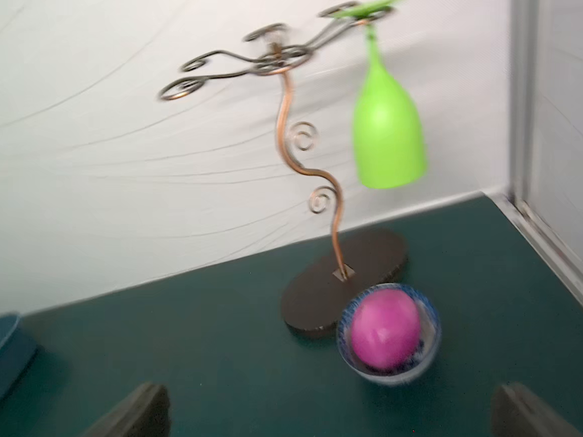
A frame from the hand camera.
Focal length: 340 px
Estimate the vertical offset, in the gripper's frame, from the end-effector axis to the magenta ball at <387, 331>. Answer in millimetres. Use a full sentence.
The up/down move of the end effector in its own frame that lines it up with the magenta ball at <387, 331> is 178mm down.
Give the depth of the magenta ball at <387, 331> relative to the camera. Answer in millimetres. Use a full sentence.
Seen from the camera, the magenta ball at <387, 331> lies at a depth of 361mm.
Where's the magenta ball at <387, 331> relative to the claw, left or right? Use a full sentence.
Relative to the end effector, the magenta ball at <387, 331> falls on the right.
